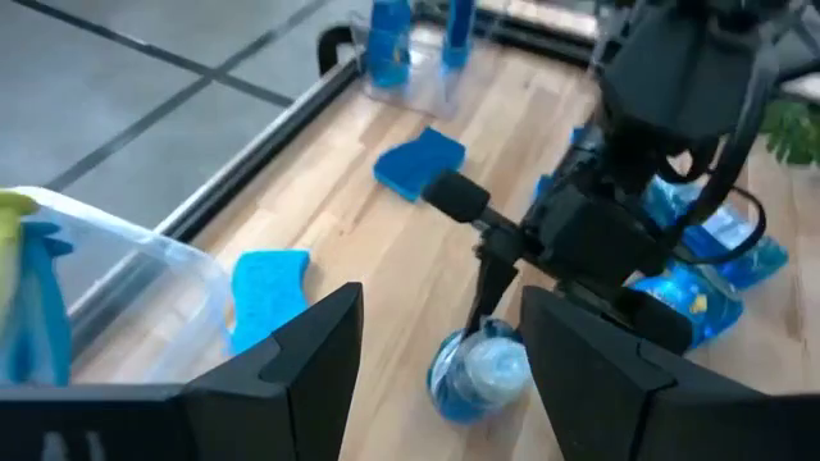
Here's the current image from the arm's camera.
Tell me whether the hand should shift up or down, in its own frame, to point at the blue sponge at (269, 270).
down

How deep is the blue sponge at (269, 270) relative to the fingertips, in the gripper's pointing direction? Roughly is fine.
roughly 0.26 m

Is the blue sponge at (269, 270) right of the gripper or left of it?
left

